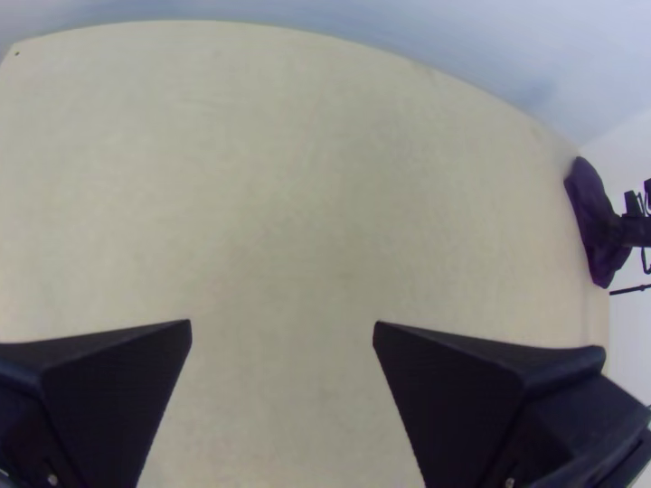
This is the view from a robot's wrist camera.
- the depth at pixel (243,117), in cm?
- 27.7 cm
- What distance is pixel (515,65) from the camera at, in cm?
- 51.1 cm
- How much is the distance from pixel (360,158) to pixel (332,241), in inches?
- 3.8 in
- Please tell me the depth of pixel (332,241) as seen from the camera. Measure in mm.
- 281 mm
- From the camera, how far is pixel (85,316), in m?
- 0.188 m
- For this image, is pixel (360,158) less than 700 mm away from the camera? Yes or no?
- yes
